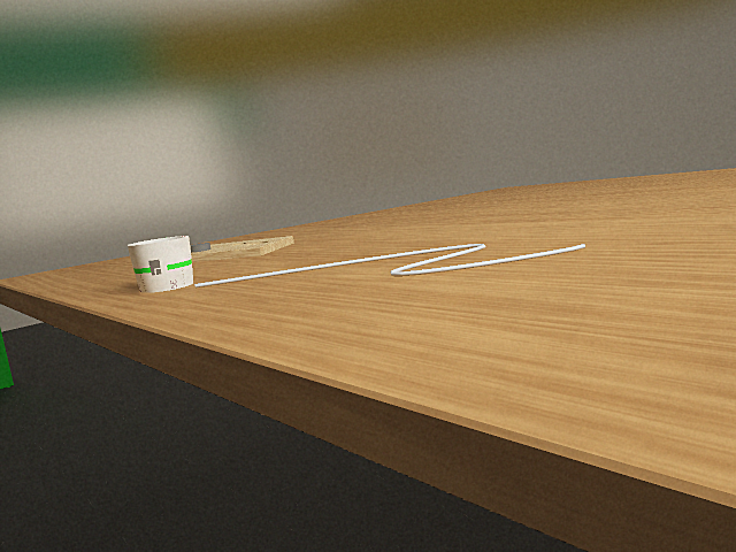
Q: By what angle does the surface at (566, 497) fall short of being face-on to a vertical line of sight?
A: 90°.
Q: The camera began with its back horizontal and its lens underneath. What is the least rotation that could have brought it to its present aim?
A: 81°.
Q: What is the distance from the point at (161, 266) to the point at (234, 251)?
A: 201 millimeters.
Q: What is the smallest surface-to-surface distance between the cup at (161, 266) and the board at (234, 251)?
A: 150 millimeters.
